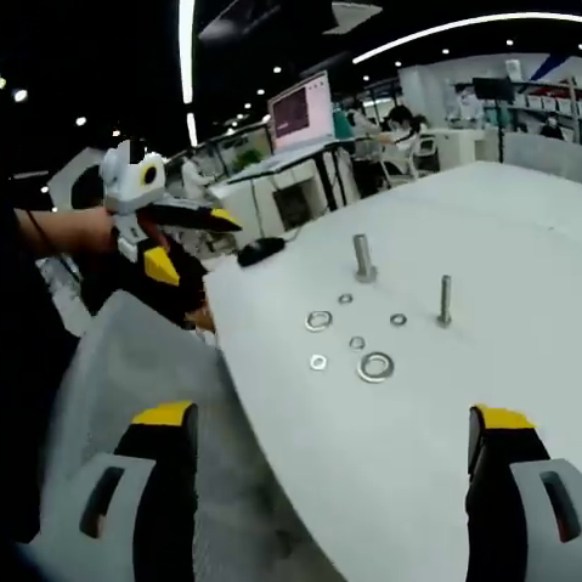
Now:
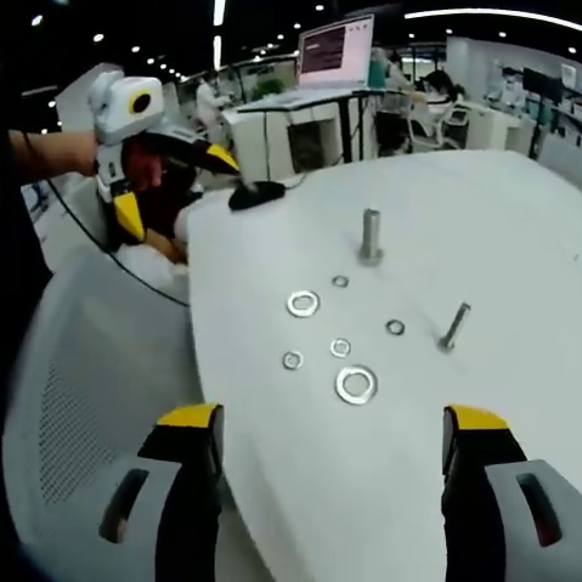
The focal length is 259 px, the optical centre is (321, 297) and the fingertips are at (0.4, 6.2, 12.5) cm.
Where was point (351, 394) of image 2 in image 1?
[372, 376]
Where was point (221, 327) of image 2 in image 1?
[251, 355]
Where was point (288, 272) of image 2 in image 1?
[300, 302]
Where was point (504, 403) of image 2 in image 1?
[511, 362]
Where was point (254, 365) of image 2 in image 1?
[285, 375]
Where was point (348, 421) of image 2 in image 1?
[372, 398]
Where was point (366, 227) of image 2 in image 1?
[357, 250]
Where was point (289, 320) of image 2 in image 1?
[308, 335]
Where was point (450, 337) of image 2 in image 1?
[444, 312]
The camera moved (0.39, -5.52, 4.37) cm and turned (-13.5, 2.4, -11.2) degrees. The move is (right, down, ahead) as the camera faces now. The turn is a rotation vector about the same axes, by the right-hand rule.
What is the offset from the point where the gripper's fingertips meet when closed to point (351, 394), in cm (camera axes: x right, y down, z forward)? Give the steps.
Match in image 1: (372, 376)
Lens distortion: small
With the camera's turn undone = (372, 376) rotated by (13.5, -2.4, 11.2) degrees = (349, 320)
Parallax in y = 320 − 394 = -74 px
Pixels from centre = 320 − 297 = 23 px
Depth = (focal length × move down − pixels from centre × move ahead) ÷ parallax = (259 × (-5.52) − 23 × 4.37) ÷ (-74) = (-1429.68 − 100.51) ÷ (-74) = -1530.19 ÷ (-74) = 20.7 cm
Right of the camera ≈ 2.6 cm
Down from the camera ≈ 8.2 cm
Offset = (right, down, depth) − fingertips = (2.6, 8.2, 20.7) − (0.4, 6.2, 12.5) = (2.2, 2.0, 8.2) cm
If I closed now, would that point be between the fingertips? no
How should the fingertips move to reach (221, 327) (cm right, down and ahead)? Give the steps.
Match in image 1: (251, 355)
Lens distortion: small
With the camera's turn undone = (251, 355) rotated by (13.5, -2.4, 11.2) degrees = (237, 278)
Parallax in y = 278 − 327 = -49 px
Pixels from centre = 278 − 297 = -19 px
Depth = (focal length × move down − pixels from centre × move ahead) ÷ parallax = (259 × (-5.52) − (-19) × 4.37) ÷ (-49) = (-1429.68 − (-83.03)) ÷ (-49) = -1346.65 ÷ (-49) = 27.5 cm
Right of the camera ≈ -11.2 cm
Down from the camera ≈ 3.4 cm
Offset = (right, down, depth) − fingertips = (-11.2, 3.4, 27.5) − (0.4, 6.2, 12.5) = (-11.6, -2.8, 15.0) cm
If I closed now, would that point be between the fingertips? no
